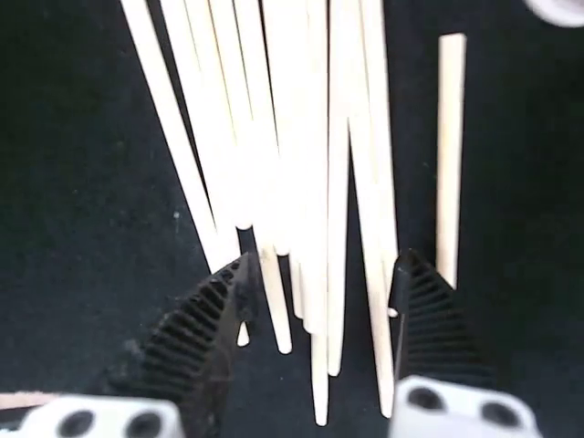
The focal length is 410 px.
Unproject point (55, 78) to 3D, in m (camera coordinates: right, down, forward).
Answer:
(-0.062, -0.036, 0.111)

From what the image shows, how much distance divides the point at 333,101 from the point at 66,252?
94 millimetres

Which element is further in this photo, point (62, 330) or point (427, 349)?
point (62, 330)

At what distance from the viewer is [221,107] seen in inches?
4.43

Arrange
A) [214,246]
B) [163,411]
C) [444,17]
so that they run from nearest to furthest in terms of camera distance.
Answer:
1. [163,411]
2. [444,17]
3. [214,246]

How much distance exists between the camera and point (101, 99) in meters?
0.114

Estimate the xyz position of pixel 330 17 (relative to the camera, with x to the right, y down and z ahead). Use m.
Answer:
(0.011, -0.049, 0.105)

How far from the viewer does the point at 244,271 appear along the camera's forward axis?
11.9cm

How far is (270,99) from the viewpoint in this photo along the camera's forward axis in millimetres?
114

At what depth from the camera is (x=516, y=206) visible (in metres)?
0.130

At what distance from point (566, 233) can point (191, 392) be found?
0.125 m

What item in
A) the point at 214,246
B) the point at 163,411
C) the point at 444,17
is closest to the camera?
the point at 163,411

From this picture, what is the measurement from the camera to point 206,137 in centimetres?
11.7

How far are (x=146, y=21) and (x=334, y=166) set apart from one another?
0.204ft

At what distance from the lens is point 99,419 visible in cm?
7.3

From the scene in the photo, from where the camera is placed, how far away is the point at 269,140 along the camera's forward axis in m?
0.118

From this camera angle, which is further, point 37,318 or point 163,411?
point 37,318

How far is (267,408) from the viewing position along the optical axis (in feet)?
0.525

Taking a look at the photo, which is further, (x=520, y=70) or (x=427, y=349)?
(x=520, y=70)

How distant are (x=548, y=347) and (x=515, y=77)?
101mm

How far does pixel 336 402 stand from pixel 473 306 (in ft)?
0.207

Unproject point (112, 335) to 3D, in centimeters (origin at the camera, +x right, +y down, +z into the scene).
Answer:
(-6.0, 4.2, 14.4)

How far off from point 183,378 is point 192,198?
0.056 m
